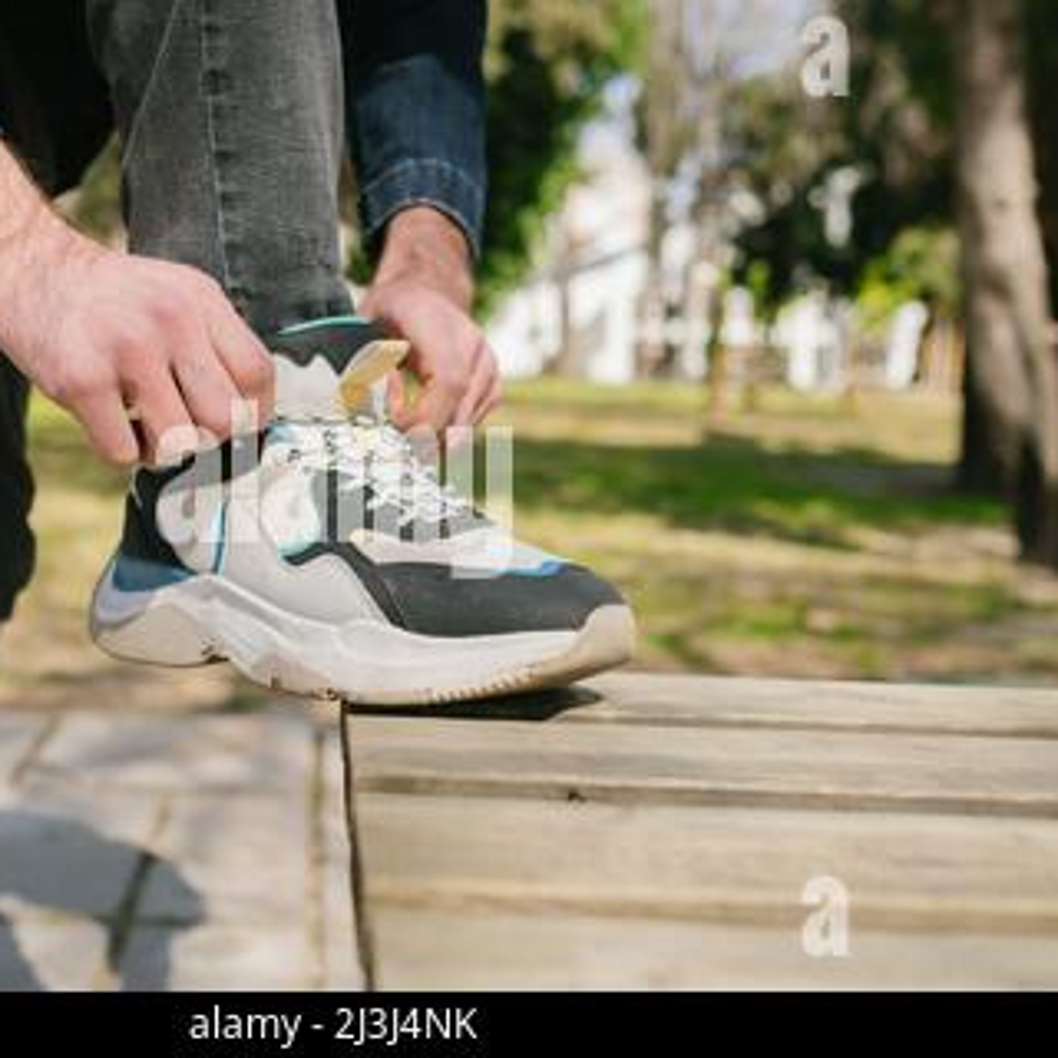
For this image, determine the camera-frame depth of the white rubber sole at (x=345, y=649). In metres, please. 1.268 m.
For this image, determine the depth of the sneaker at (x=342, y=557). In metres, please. 1.289 m.
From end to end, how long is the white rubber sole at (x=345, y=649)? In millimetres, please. 282 mm.
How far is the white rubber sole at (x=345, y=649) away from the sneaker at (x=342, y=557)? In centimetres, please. 5.4 cm.
